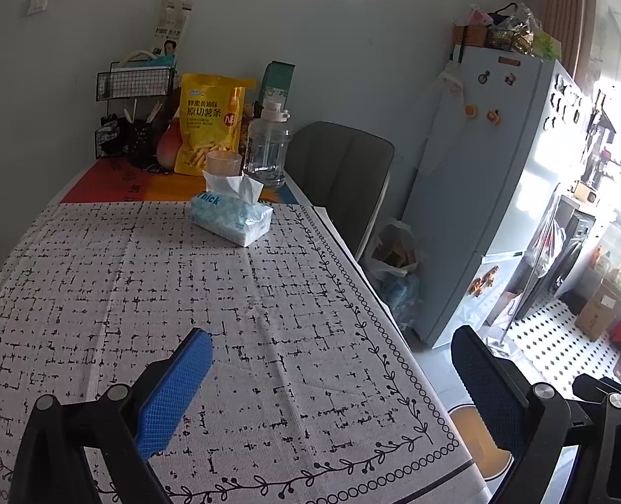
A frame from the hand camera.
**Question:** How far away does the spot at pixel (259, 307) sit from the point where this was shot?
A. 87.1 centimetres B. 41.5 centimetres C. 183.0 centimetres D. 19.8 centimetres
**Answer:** B.

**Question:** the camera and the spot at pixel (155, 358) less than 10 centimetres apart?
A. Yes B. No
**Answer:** B.

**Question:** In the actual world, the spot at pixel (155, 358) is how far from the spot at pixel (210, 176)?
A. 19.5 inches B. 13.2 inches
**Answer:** B.

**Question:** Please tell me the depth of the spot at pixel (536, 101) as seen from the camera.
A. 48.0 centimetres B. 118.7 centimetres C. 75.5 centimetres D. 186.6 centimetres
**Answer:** C.

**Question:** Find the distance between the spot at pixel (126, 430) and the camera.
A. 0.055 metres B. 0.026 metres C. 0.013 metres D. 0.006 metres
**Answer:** A.

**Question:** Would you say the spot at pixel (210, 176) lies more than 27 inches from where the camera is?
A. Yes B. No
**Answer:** B.

